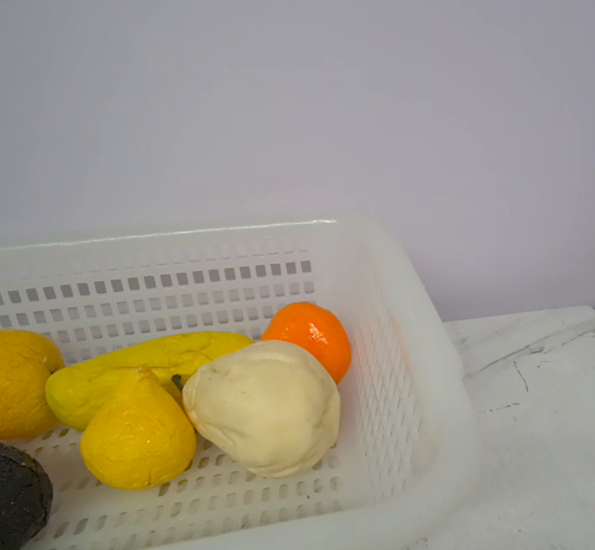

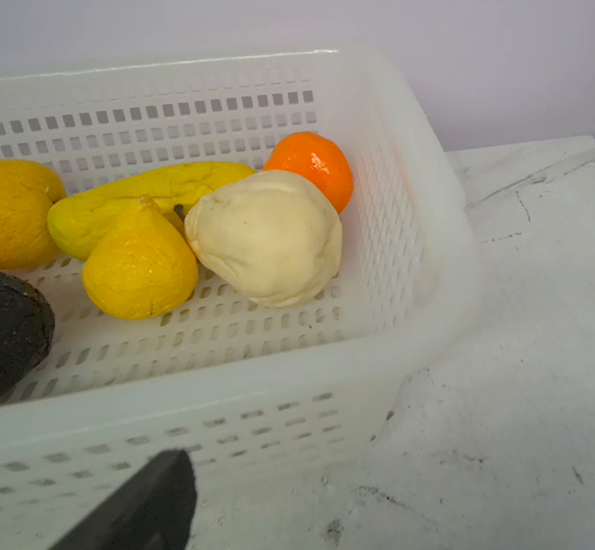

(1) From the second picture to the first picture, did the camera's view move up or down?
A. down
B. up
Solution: B
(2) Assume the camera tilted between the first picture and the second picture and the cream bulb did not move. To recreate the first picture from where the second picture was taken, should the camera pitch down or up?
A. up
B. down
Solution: A
